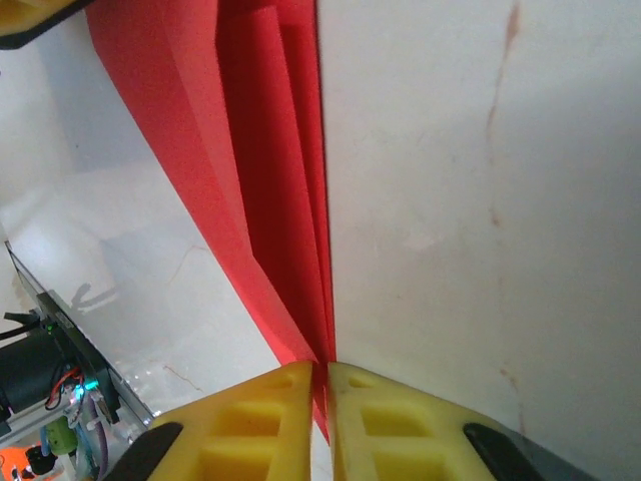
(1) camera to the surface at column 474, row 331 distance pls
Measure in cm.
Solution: 6.1
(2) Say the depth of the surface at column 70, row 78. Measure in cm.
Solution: 15.2
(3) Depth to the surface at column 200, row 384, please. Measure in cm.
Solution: 16.5
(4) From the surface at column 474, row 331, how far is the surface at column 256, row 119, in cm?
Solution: 5.4
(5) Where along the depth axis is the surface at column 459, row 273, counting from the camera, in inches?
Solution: 2.3
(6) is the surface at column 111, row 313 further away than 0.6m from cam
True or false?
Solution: false
